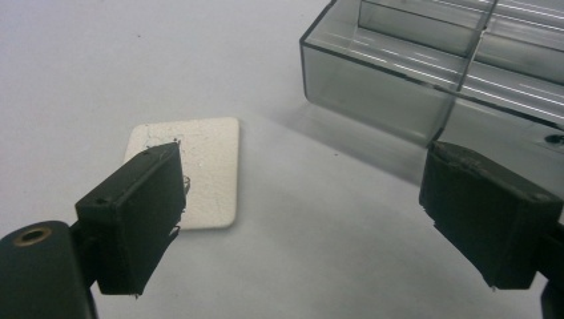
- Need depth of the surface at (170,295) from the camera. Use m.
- 0.113 m from the camera.
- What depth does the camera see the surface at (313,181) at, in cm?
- Looks like 13.1 cm.
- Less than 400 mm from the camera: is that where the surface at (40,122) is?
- Yes
